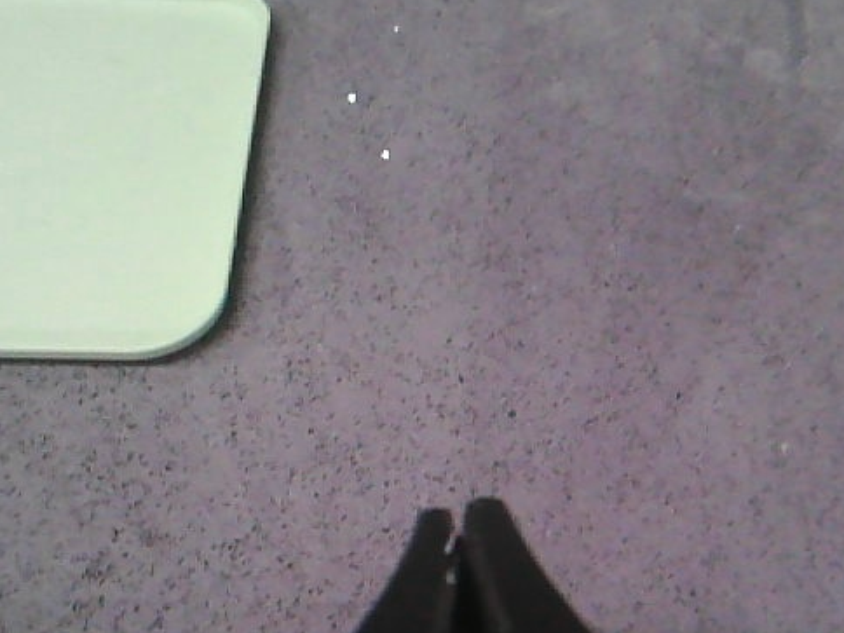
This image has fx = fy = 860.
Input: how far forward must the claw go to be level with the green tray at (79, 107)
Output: about 0.356 m
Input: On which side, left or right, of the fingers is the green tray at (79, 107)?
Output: left
